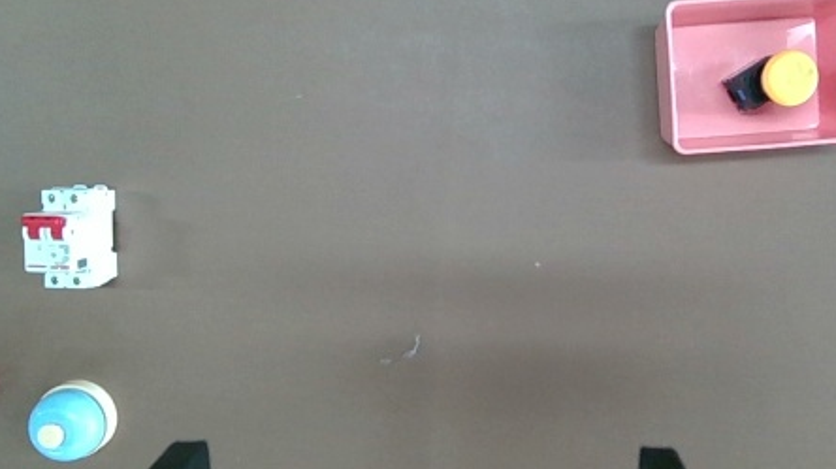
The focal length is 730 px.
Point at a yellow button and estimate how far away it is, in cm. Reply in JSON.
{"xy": [789, 74], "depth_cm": 50.2}
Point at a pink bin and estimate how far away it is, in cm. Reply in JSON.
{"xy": [710, 36], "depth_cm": 57.9}
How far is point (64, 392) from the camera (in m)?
0.594
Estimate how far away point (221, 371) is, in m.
0.612
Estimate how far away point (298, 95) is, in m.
0.591
